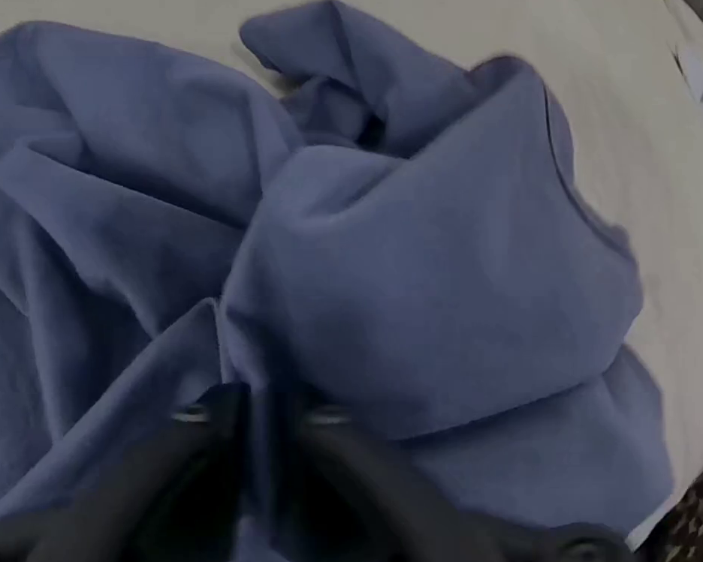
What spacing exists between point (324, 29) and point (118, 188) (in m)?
0.106

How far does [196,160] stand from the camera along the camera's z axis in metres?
0.128

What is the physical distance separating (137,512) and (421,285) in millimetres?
84

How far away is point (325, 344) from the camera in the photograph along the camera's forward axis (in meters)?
0.111

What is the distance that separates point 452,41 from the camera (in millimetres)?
223

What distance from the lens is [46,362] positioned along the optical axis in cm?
10.6

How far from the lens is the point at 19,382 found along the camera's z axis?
10.9cm

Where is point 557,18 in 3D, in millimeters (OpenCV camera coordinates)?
(177, -197, 275)

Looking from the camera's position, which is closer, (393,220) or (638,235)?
(393,220)

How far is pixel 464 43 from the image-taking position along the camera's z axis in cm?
22.6

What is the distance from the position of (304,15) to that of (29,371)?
0.569ft

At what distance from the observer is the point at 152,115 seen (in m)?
0.124

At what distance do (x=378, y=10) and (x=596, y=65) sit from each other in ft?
0.631

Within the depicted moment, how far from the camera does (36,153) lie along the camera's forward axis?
0.105m

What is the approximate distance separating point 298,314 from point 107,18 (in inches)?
6.76

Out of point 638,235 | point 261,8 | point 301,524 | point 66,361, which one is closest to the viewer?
point 301,524

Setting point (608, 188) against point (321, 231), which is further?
point (608, 188)

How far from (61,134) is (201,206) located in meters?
0.059

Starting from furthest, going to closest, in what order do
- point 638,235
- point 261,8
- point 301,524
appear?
1. point 638,235
2. point 261,8
3. point 301,524

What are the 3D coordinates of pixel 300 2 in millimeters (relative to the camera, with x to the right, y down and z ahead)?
(-23, -148, 192)

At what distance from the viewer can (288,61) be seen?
0.159 m

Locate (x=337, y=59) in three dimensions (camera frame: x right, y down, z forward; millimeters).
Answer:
(-3, -89, 156)

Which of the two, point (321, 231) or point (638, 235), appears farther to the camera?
point (638, 235)
